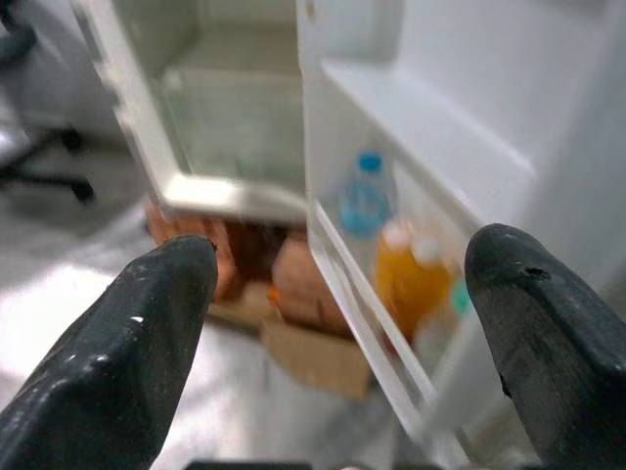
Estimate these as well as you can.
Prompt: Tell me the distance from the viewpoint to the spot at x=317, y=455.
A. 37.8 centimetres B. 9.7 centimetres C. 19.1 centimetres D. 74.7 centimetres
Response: D

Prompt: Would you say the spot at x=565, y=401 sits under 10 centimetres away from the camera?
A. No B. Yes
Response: B

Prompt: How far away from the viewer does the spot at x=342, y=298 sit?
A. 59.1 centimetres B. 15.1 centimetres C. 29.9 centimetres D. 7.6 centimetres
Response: A

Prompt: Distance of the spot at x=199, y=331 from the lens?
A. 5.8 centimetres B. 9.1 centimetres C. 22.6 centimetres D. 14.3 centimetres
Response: B

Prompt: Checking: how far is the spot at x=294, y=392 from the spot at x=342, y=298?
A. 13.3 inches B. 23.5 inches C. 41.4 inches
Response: A

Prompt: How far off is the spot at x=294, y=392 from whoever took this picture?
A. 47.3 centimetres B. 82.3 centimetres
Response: B

